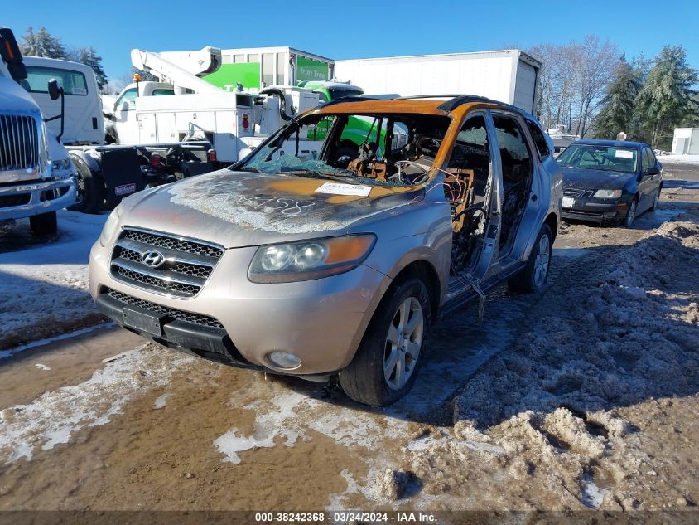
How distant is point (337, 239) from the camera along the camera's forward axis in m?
2.74

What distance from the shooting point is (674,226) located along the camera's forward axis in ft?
30.5

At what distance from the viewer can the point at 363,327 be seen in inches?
109

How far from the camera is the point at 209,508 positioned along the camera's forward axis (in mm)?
2368

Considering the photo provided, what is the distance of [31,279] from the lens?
16.6ft

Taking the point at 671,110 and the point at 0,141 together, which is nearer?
the point at 0,141

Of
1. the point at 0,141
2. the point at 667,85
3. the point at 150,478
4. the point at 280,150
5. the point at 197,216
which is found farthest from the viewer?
the point at 667,85

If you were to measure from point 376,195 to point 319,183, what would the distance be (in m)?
0.53

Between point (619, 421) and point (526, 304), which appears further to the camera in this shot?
point (526, 304)

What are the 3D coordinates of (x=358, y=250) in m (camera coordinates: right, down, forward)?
(0.04, -0.06, 2.77)

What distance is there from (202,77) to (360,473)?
1462cm

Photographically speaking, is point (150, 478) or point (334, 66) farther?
point (334, 66)

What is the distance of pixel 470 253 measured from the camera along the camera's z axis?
4.44 meters

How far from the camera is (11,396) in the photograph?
10.5ft

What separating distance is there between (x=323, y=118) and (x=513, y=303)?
258cm

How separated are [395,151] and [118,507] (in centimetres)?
392

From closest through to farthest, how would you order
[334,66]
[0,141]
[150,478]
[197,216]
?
1. [150,478]
2. [197,216]
3. [0,141]
4. [334,66]

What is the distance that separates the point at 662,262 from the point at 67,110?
34.6 feet

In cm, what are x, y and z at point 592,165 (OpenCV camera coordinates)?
(499, -199, 1114)

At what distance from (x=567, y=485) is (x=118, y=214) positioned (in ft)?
9.58

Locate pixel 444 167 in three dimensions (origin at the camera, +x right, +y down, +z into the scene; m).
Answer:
(0.65, -0.65, 3.72)

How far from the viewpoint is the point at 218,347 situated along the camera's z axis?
270 cm

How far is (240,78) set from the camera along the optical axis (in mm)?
15549
